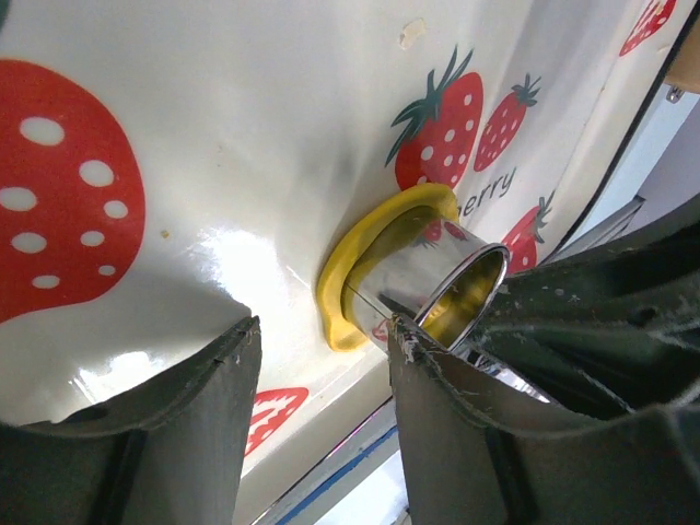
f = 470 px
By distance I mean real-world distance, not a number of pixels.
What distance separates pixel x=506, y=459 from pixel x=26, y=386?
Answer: 0.098 meters
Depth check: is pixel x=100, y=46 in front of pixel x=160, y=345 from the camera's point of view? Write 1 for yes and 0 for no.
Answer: 1
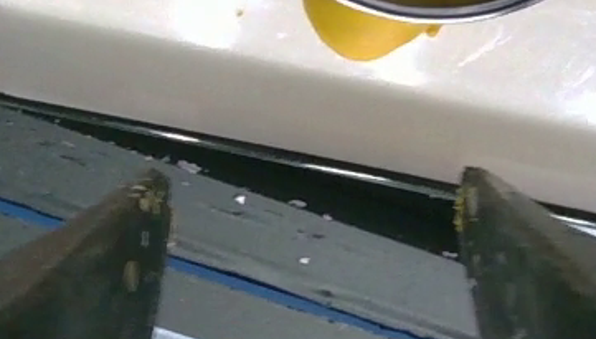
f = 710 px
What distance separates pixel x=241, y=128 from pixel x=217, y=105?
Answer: 0.009 meters
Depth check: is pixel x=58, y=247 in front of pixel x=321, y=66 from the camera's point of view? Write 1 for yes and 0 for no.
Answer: 1
